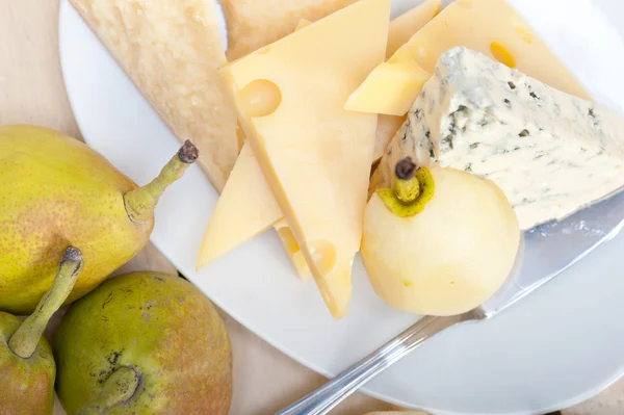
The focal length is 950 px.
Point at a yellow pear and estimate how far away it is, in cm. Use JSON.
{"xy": [438, 239], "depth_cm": 34.9}
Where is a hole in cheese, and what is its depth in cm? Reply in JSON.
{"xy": [260, 98], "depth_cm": 37.4}
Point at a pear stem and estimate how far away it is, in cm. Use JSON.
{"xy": [47, 305], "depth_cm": 33.1}
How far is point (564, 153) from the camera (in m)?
0.360
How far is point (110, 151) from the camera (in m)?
0.391
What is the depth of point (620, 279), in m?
0.405
